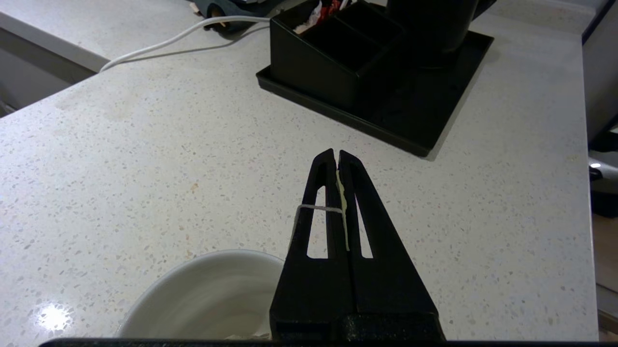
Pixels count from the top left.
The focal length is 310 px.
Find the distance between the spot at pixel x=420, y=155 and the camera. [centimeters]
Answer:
Its depth is about 34.9 cm.
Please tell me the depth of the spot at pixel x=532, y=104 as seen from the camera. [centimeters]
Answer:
Estimated at 43.8 cm.
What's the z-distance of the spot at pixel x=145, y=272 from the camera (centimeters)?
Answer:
I'd estimate 24.3 cm.
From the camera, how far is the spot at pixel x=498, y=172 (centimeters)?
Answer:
Close to 34.5 cm.
